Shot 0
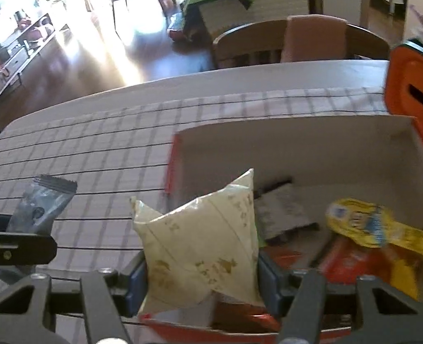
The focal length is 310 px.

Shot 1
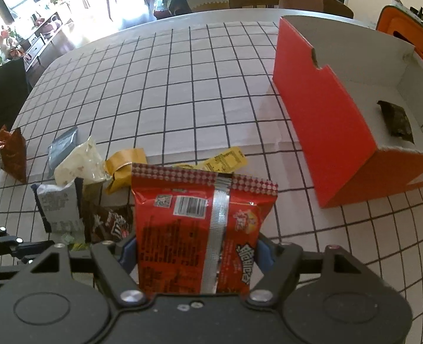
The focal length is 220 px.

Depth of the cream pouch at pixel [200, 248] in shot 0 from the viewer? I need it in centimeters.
The camera is 12.2 centimeters from the cream pouch at pixel [200, 248] in shot 0.
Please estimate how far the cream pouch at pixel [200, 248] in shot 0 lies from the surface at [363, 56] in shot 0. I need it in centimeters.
About 74.9 centimeters.
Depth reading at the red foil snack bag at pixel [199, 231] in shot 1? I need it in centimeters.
It's 11.8 centimeters away.
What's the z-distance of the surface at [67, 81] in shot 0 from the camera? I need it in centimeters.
Close to 266.4 centimeters.
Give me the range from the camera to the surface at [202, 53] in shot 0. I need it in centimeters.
About 245.0 centimeters.
